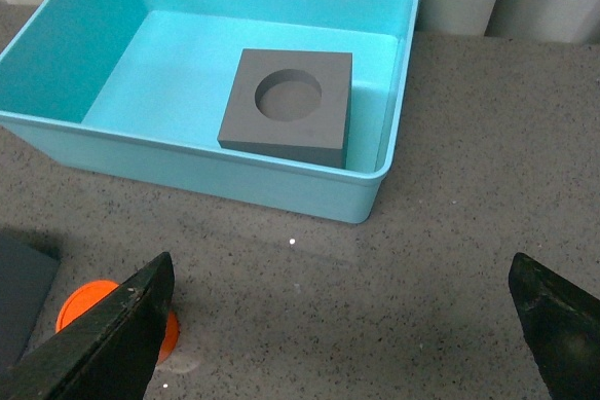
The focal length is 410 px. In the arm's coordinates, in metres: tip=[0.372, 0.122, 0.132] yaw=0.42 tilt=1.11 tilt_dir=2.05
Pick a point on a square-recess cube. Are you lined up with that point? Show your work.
Square-recess cube: at (6, 295)
Where the gripper would land if lowered vertically: (345, 378)
Error right in the picture ≈ -0.241 m
Error up in the picture ≈ 0.047 m
Picture right, in the arm's axes = (cos(yaw), sin(yaw)) = (cos(0.42), sin(0.42)) = (0.913, 0.408)
Picture up, in the arm's axes = (-sin(yaw), cos(yaw)) = (-0.408, 0.913)
Move = error right · picture right + error up · picture up = -0.241 · (0.913, 0.408) + 0.047 · (-0.408, 0.913) = (-0.239, -0.055) m
New position = tip + move = (0.372, 0.122) + (-0.239, -0.055) = (0.133, 0.067) m
Distance to move = √((-0.239)² + (-0.055)²) = 0.245 m
Lined up (within 0.02 m)? 0.245 ≥ 0.02, so no
